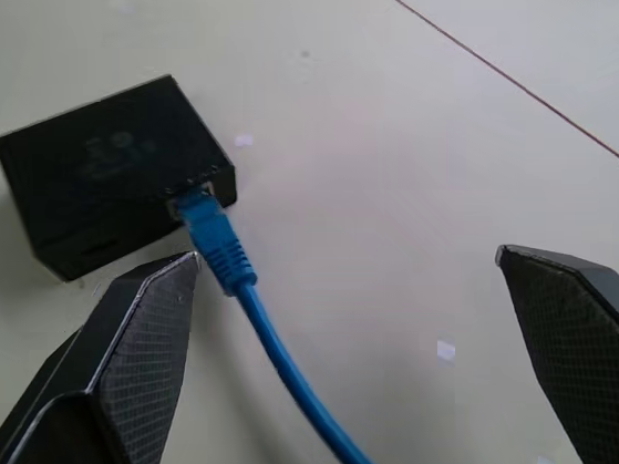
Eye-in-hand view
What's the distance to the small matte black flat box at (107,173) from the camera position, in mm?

Approx. 131 mm

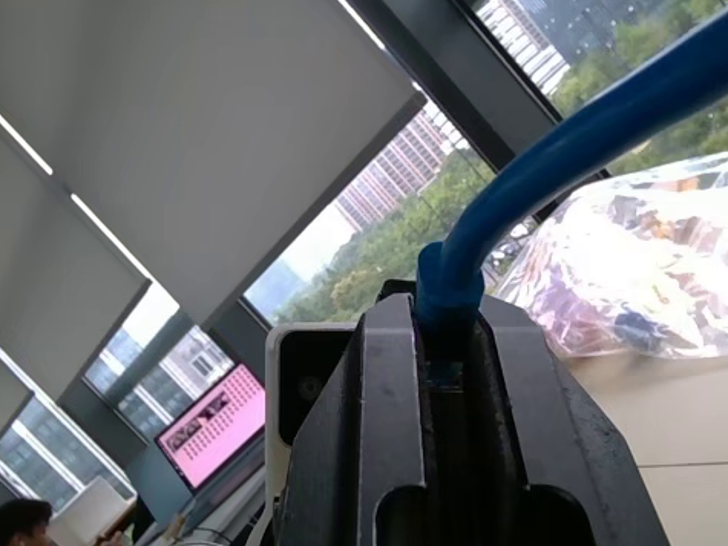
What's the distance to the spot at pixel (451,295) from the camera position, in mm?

Approx. 79 mm

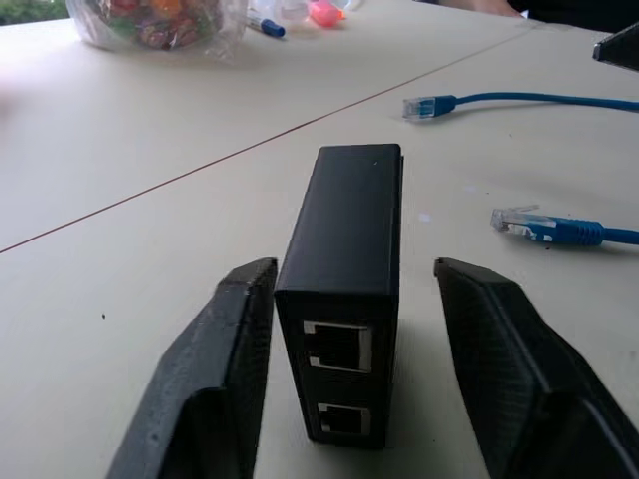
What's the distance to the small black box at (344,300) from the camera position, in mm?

Approx. 75 mm

